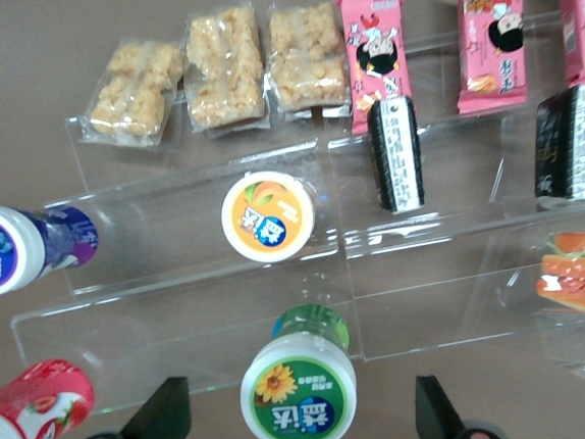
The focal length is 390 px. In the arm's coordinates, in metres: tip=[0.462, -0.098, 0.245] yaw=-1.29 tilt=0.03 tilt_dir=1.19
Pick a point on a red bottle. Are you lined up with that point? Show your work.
Red bottle: at (42, 402)
Going straight down, the gripper lands at: (311, 352)
Error right in the picture ≈ -0.165 m
Error up in the picture ≈ -0.044 m
Picture right, in the arm's axes = (cos(yaw), sin(yaw)) = (cos(-1.29), sin(-1.29)) = (0.277, -0.961)
Picture up, in the arm's axes = (-sin(yaw), cos(yaw)) = (0.961, 0.277)
Move = error right × picture right + error up × picture up = -0.165 × (0.277, -0.961) + (-0.044) × (0.961, 0.277) = (-0.088, 0.146) m
Target = tip + move = (0.462, -0.098) + (-0.088, 0.146) = (0.374, 0.048) m
Length of the move = √((-0.088)² + 0.146²) = 0.170 m
Lined up (within 0.02 m)? 0.170 ≥ 0.02, so no
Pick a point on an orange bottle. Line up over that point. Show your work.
Orange bottle: at (268, 215)
Going straight down, the gripper lands at: (311, 352)
Error right in the picture ≈ -0.029 m
Error up in the picture ≈ 0.062 m
Picture right, in the arm's axes = (cos(yaw), sin(yaw)) = (cos(-1.29), sin(-1.29)) = (0.277, -0.961)
Picture up, in the arm's axes = (-sin(yaw), cos(yaw)) = (0.961, 0.277)
Move = error right × picture right + error up × picture up = -0.029 × (0.277, -0.961) + 0.062 × (0.961, 0.277) = (0.052, 0.045) m
Target = tip + move = (0.462, -0.098) + (0.052, 0.045) = (0.514, -0.053) m
Length of the move = √(0.052² + 0.045²) = 0.069 m
Lined up already (within 0.02 m)? 0.069 ≥ 0.02, so no
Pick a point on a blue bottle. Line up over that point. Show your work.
Blue bottle: at (36, 245)
Going straight down, the gripper lands at: (311, 352)
Error right in the picture ≈ -0.179 m
Error up in the picture ≈ 0.046 m
Picture right, in the arm's axes = (cos(yaw), sin(yaw)) = (cos(-1.29), sin(-1.29)) = (0.277, -0.961)
Picture up, in the arm's axes = (-sin(yaw), cos(yaw)) = (0.961, 0.277)
Move = error right × picture right + error up × picture up = -0.179 × (0.277, -0.961) + 0.046 × (0.961, 0.277) = (-0.005, 0.185) m
Target = tip + move = (0.462, -0.098) + (-0.005, 0.185) = (0.457, 0.087) m
Length of the move = √((-0.005)² + 0.185²) = 0.185 m
Lined up already (within 0.02 m)? 0.185 ≥ 0.02, so no
